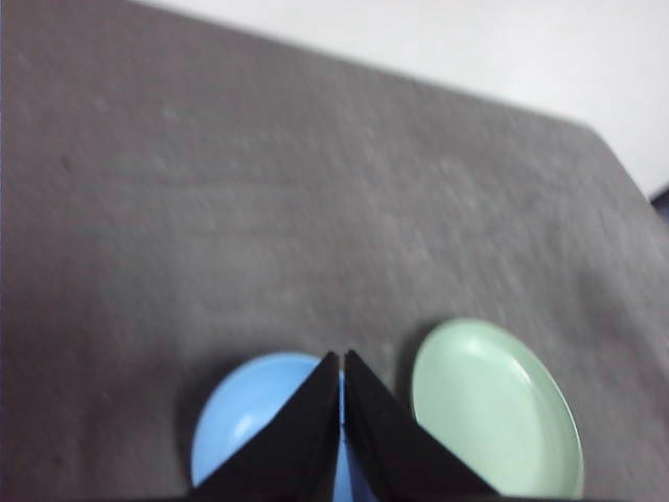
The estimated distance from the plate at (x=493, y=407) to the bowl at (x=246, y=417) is 26 centimeters.
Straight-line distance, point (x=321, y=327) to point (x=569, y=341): 35 centimeters.
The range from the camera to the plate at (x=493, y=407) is 48 centimeters.
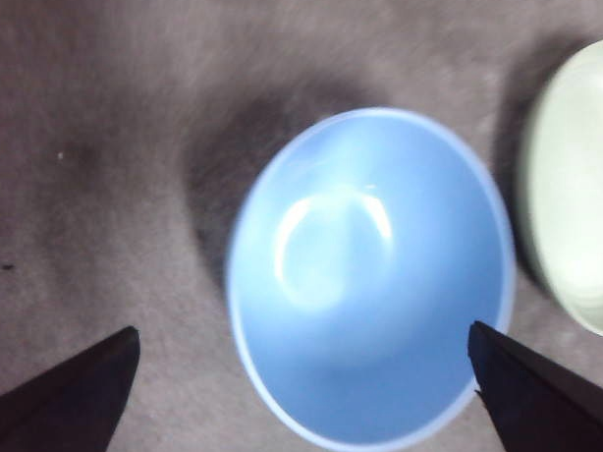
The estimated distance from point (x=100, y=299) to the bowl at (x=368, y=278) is 13 centimeters.
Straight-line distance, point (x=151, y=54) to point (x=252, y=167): 7 centimeters.
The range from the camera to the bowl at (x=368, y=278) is 24 centimeters.
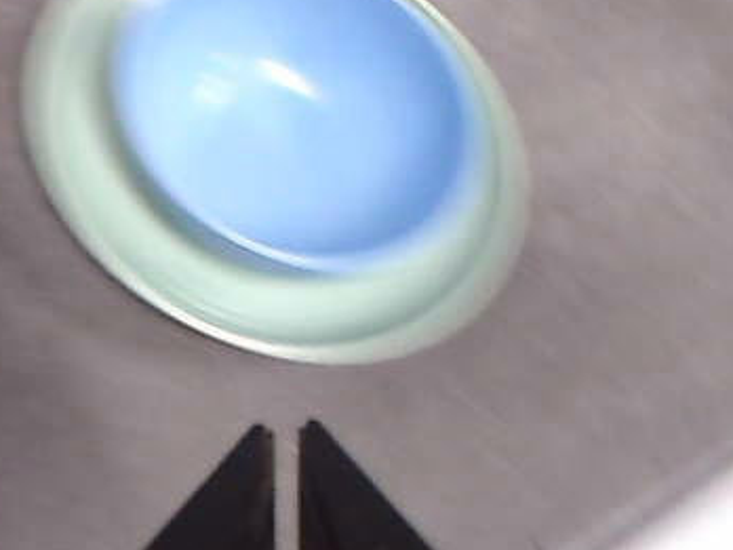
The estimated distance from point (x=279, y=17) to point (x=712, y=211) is 23 centimeters.
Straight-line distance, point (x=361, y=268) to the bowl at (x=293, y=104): 9 centimeters.
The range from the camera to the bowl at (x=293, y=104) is 41 centimeters.
